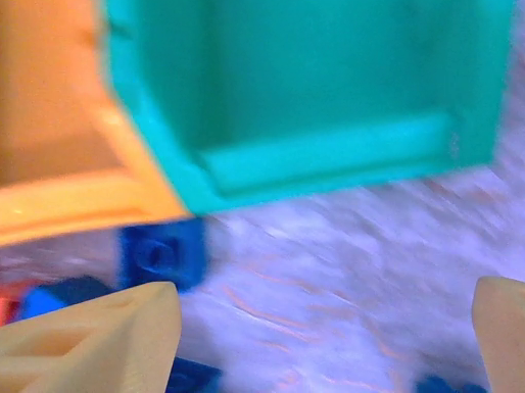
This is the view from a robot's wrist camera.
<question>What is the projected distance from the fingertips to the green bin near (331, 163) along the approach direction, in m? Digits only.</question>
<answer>0.062</answer>
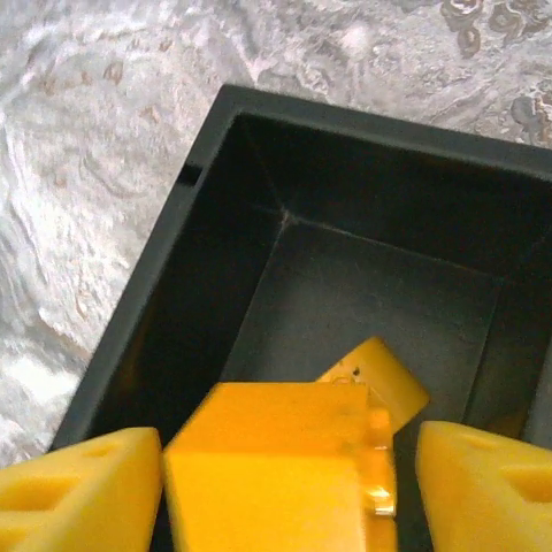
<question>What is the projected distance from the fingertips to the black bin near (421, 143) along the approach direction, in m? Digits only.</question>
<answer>0.060</answer>
